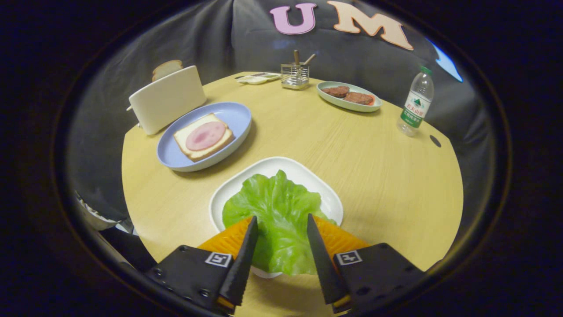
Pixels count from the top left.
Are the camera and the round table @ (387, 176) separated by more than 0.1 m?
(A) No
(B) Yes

(B) Yes

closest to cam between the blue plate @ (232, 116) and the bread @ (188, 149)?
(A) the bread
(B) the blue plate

(A) the bread

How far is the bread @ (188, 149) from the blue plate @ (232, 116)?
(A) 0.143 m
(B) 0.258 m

(A) 0.143 m

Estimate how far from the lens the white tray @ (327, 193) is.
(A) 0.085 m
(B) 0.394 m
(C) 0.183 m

(C) 0.183 m

